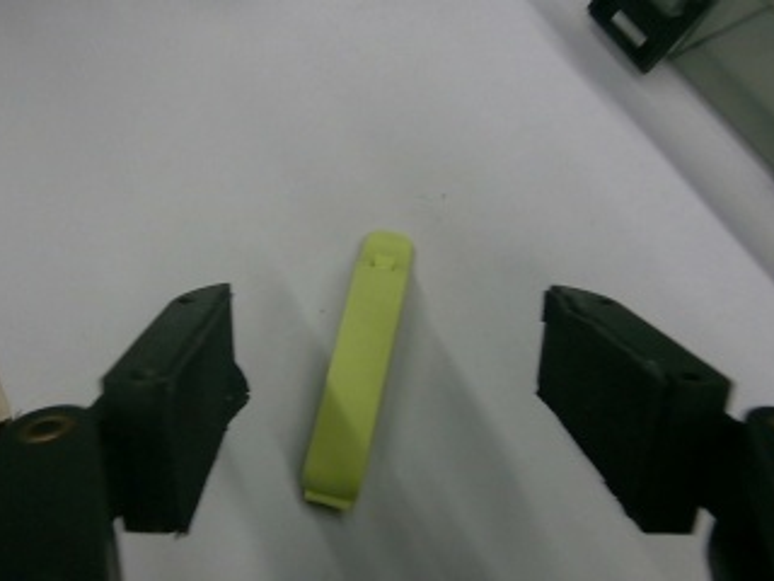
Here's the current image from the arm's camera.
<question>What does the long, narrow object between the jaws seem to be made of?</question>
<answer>Plastic, by the look of it</answer>
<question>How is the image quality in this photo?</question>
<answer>Dim, soft and a bit grainy</answer>
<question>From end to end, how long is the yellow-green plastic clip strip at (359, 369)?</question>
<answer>Best guess, 2.7 in.</answer>
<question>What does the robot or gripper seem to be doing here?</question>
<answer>It seems to be lining up its open jaws to grasp an object on the white surface.</answer>
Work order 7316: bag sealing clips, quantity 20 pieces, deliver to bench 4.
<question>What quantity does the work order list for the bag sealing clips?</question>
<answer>20 pieces</answer>
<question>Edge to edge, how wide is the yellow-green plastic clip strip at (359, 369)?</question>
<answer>Best guess: 0.5 in.</answer>
